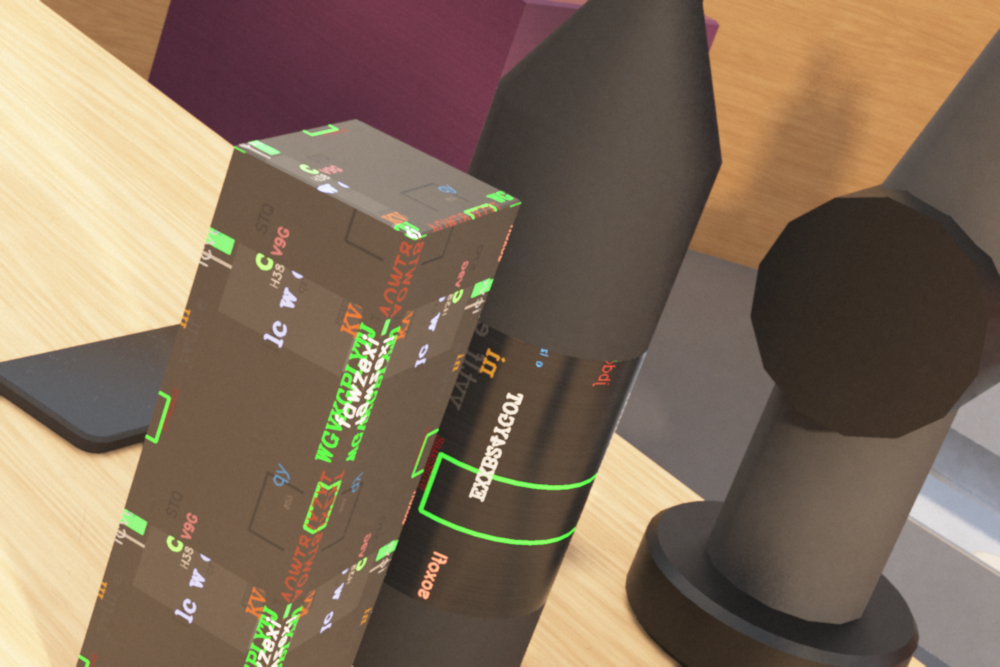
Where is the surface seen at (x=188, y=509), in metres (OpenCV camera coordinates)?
(-0.104, 0.059, 0.673)

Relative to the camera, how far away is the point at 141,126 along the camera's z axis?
128.3 cm

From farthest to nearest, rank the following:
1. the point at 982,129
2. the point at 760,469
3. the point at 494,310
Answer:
the point at 760,469
the point at 982,129
the point at 494,310

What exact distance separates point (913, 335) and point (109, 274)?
44.6 centimetres

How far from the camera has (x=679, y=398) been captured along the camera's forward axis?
147.28 inches

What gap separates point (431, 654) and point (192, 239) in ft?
1.40

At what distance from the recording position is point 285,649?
0.68m

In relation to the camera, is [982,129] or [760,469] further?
[760,469]

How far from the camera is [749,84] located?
444.9 centimetres

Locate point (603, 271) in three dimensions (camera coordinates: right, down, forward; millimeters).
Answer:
(37, -22, 725)

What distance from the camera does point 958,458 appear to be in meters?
2.51

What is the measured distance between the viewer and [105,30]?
428.4 cm

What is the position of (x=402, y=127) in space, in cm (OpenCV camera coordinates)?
(-11.1, -23.6, 231.3)

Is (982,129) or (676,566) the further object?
(676,566)

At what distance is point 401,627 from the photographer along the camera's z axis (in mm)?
782

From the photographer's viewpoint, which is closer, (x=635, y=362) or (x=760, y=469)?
(x=635, y=362)

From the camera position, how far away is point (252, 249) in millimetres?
641

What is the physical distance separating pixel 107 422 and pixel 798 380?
0.30m

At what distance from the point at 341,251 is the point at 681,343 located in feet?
11.20

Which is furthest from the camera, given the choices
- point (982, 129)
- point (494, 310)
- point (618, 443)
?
point (618, 443)

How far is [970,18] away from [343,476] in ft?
13.11

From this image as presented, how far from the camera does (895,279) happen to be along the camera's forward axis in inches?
32.02

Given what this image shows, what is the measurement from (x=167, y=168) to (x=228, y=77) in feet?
4.33
